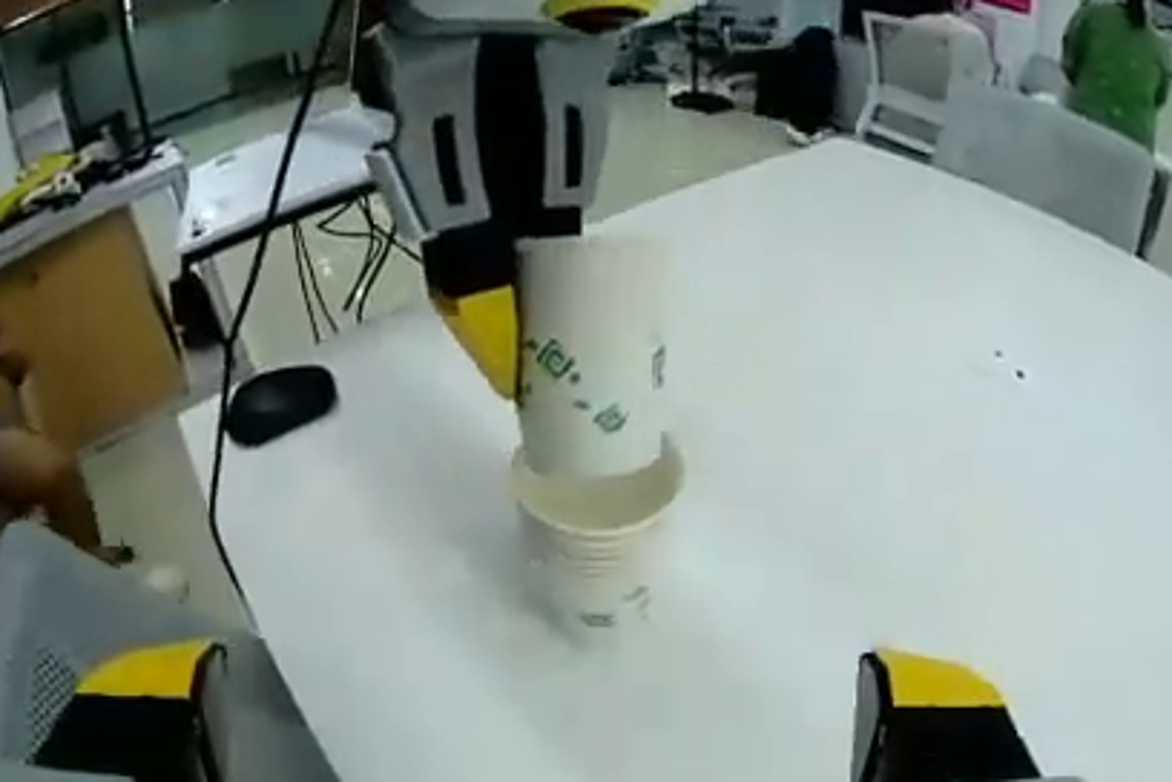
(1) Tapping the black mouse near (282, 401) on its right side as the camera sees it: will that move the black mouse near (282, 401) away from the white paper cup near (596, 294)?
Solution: yes
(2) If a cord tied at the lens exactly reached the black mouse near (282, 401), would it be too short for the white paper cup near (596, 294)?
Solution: no
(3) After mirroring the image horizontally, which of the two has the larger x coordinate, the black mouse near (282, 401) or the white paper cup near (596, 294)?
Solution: the black mouse
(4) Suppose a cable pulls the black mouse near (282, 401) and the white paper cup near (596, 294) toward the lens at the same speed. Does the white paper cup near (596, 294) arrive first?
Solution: yes
